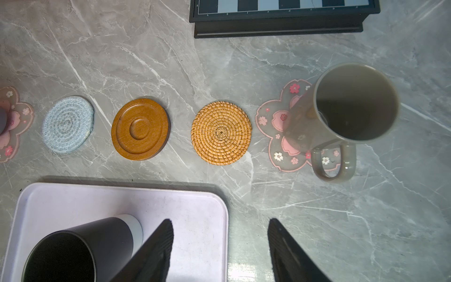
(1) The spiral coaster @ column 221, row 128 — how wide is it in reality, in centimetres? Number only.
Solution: 10.5
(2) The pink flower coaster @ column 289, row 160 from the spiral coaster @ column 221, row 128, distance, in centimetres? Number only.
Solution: 12.4
